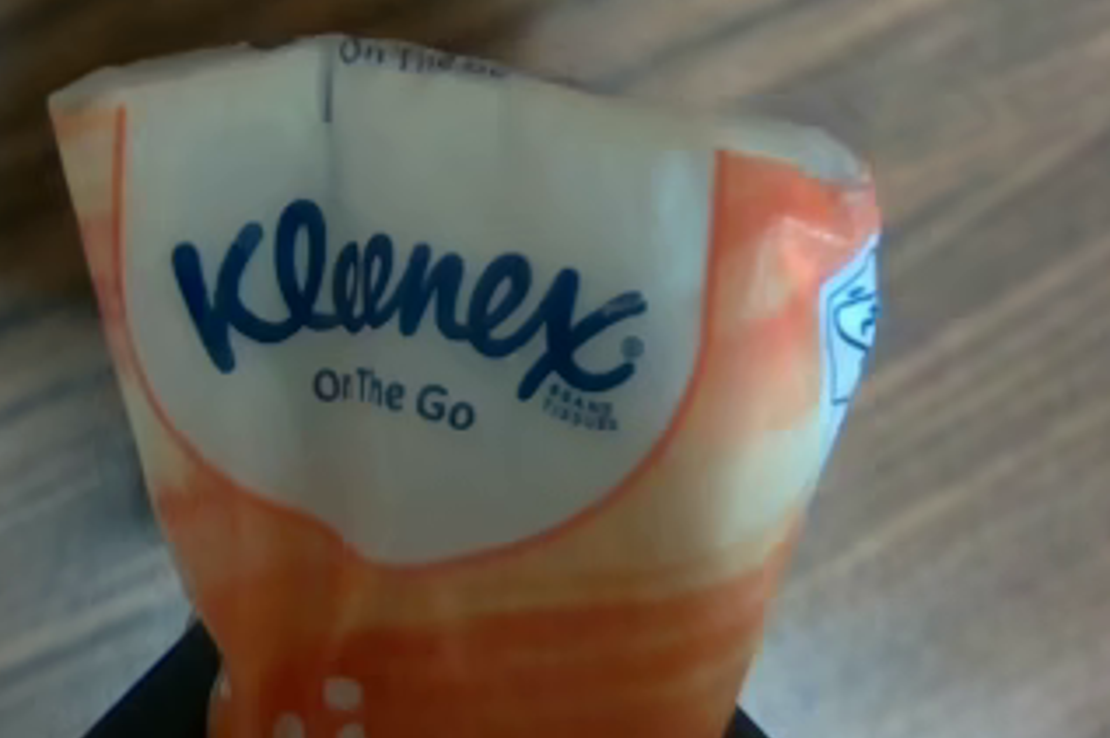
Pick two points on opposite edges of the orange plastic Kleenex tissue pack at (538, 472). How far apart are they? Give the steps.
Real size ≈ 4.1 cm
Edge pixels: (145, 472), (817, 472)
Size in the image = 817 - 145 = 672 px
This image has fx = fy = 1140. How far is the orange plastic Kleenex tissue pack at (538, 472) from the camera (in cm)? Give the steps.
Distance = focal length · real size / size in the image = 1140 · 4.1 / 672 = 7.0 cm
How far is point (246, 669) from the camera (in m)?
0.072
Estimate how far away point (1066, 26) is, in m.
0.119
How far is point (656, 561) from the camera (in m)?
0.066
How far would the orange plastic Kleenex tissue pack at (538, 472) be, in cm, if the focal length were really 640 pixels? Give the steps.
Distance = focal length · real size / size in the image = 640 · 4.1 / 672 = 3.9 cm
